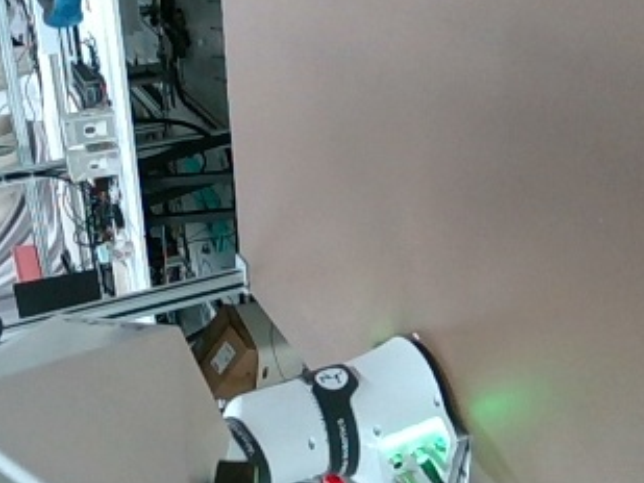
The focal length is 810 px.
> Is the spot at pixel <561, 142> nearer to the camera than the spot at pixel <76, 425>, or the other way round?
spot at pixel <76, 425>
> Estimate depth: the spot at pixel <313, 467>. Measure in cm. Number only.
92.0
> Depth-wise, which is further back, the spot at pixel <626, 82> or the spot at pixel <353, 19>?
spot at pixel <353, 19>
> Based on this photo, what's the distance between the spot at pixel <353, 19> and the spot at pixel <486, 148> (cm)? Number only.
29.3
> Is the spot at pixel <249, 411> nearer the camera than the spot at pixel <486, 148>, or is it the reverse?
spot at pixel <486, 148>
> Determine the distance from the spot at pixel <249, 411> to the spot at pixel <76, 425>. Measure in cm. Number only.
77.9
